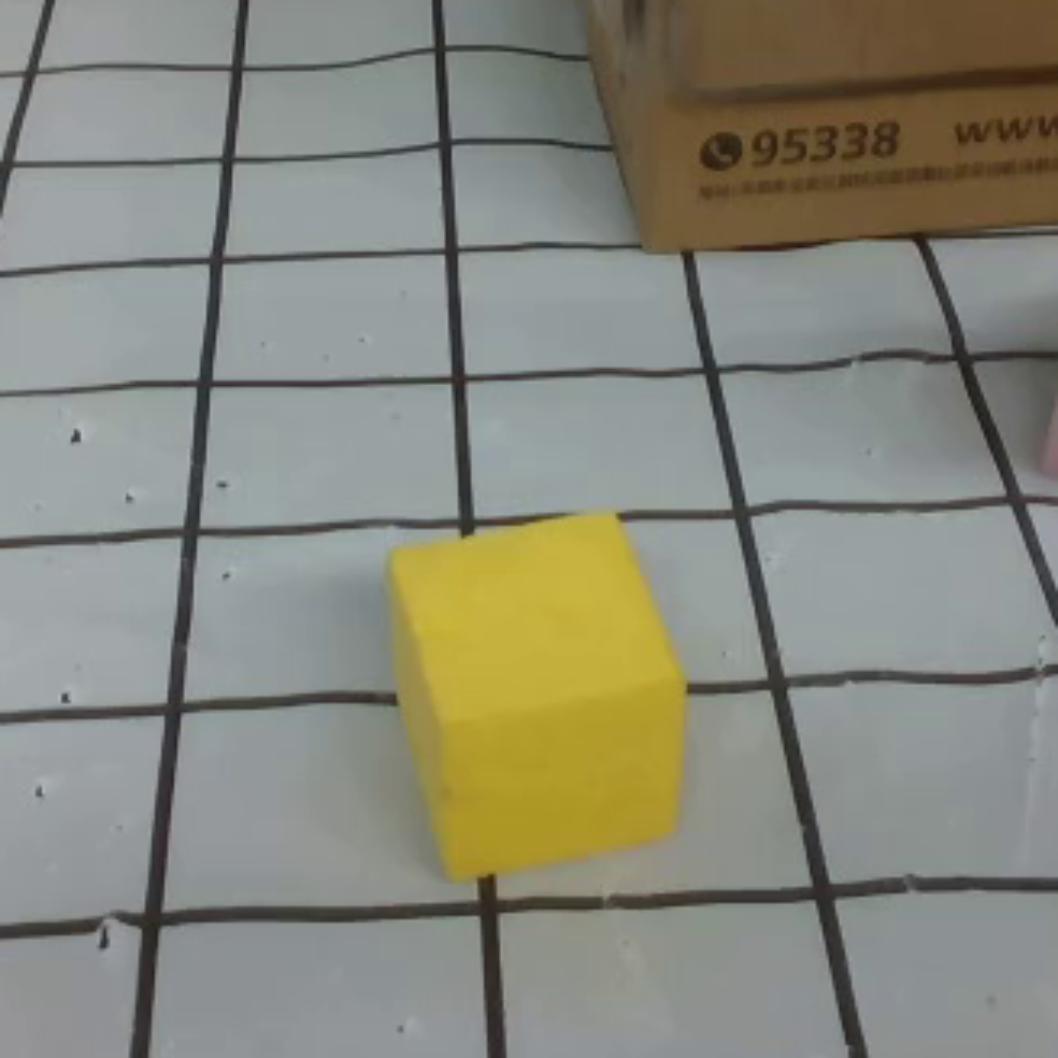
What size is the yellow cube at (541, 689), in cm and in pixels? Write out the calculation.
Real size ~ 4.9 cm
Endpoints: (511, 528), (573, 858)
Size in the image = sqrt((573 - 511)**2 + (858 - 528)**2) = 336 px
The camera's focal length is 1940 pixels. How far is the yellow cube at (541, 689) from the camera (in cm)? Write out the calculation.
Distance = focal length * real size / size in the image = 1940 * 4.9 / 336 = 28.3 cm
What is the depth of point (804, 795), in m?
0.295
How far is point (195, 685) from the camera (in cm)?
31.3
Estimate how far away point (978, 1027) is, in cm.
26.5
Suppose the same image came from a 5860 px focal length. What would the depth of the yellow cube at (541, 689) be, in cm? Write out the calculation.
Distance = focal length * real size / size in the image = 5860 * 4.9 / 336 = 85.5 cm
